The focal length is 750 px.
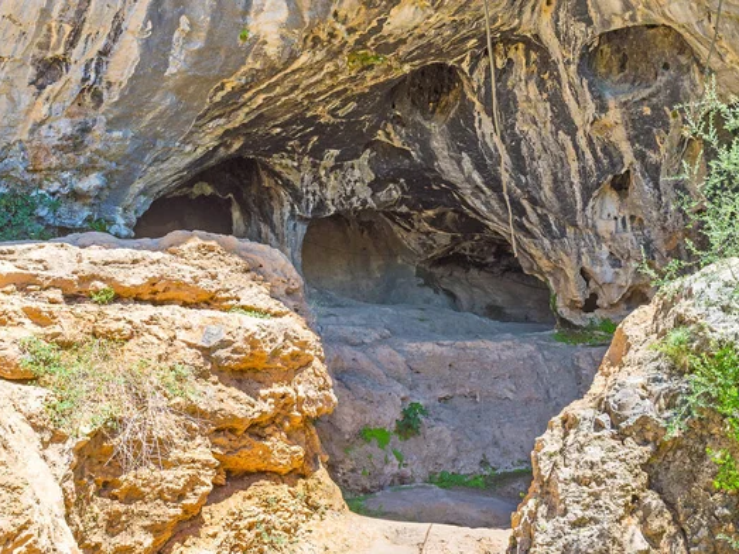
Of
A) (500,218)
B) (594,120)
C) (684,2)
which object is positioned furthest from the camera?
(500,218)

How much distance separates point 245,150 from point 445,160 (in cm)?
281

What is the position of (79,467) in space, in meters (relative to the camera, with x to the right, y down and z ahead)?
(-1.79, 1.17, 4.63)

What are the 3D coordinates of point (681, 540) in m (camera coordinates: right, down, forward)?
(1.48, 1.25, 3.59)

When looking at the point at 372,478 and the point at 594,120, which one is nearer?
the point at 372,478

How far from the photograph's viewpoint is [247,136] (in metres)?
9.66

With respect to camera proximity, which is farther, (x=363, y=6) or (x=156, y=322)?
(x=363, y=6)

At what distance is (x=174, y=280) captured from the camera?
591 cm

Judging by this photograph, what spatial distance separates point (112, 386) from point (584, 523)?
3.11m

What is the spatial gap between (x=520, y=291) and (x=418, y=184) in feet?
12.4

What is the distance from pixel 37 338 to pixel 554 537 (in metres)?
3.49

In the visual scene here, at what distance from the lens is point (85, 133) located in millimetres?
8070

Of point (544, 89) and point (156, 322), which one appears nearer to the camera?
point (156, 322)

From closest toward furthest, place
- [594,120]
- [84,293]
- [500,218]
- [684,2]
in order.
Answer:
[84,293], [684,2], [594,120], [500,218]

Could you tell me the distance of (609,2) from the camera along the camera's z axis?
8097 mm

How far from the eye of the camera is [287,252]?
11.6 meters

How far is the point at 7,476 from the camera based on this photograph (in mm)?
2948

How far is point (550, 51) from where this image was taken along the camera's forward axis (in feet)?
29.6

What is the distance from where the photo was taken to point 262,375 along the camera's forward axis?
231 inches

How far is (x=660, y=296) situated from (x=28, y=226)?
6.35 meters

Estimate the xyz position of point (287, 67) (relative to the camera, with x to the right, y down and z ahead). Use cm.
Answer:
(-91, -233, 835)

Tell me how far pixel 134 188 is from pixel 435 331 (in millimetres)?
4576

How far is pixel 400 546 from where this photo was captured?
232 inches
